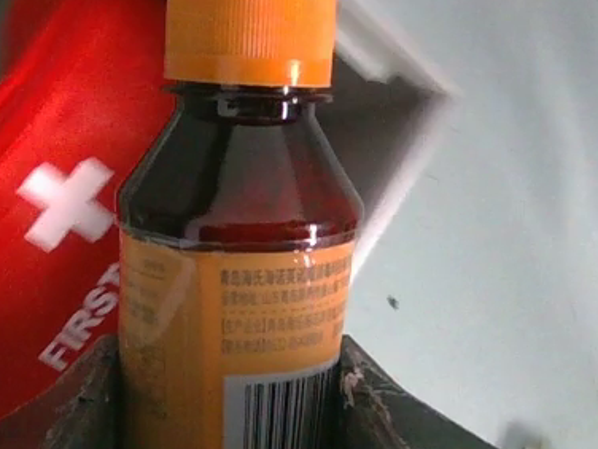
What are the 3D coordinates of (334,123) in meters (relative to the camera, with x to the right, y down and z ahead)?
(0.014, -0.040, 0.283)

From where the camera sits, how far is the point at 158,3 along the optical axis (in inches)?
10.18

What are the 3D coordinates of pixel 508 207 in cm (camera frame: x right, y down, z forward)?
(11.9, -0.9, 40.7)

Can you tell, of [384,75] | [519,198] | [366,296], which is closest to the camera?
[384,75]

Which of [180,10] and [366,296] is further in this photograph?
[366,296]

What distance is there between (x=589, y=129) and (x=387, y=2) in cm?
15.7

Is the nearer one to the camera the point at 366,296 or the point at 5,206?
the point at 5,206

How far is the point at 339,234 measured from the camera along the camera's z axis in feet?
0.382

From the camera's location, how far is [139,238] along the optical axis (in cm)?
11.3

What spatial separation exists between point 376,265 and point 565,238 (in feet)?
0.439

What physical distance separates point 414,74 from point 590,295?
272 millimetres

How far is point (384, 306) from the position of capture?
1.229ft

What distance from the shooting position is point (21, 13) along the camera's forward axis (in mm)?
235

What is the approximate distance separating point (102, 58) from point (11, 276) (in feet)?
0.287

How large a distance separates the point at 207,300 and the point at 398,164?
0.458 feet

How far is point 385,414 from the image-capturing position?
0.323 feet

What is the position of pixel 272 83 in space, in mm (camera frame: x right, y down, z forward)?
(-4, -22, 110)

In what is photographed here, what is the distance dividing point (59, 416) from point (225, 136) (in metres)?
0.051

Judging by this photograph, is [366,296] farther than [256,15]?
Yes

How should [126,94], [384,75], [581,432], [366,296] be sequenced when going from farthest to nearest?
[581,432] > [366,296] > [126,94] > [384,75]

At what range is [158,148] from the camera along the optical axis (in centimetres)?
11.8

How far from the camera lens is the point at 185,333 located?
0.364 ft

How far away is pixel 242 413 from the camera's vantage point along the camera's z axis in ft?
0.371
